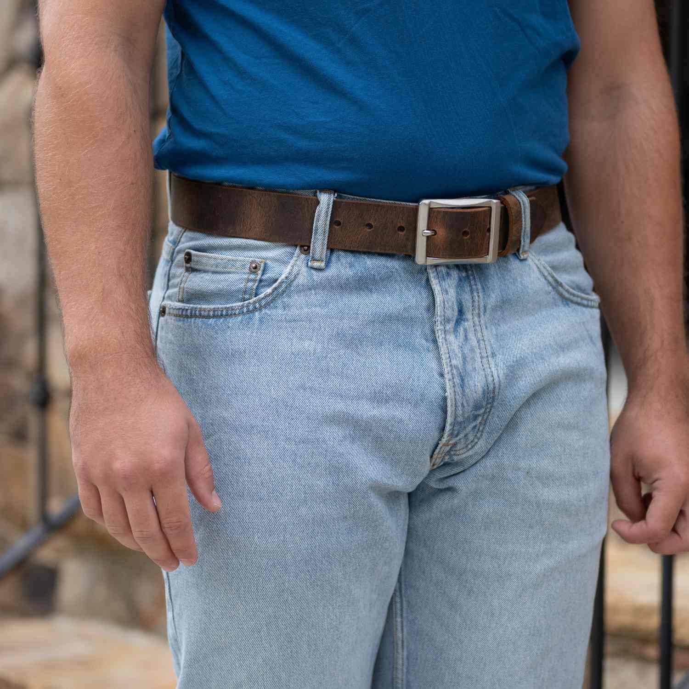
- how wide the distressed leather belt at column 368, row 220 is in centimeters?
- Just about 3.2cm.
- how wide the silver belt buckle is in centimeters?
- Just about 5.4cm.
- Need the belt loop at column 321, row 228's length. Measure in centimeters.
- I make the belt loop at column 321, row 228 about 5.0cm.
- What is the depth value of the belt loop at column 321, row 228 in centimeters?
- That's 81.7cm.
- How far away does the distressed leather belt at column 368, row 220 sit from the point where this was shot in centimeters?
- The camera is 82.5cm from the distressed leather belt at column 368, row 220.
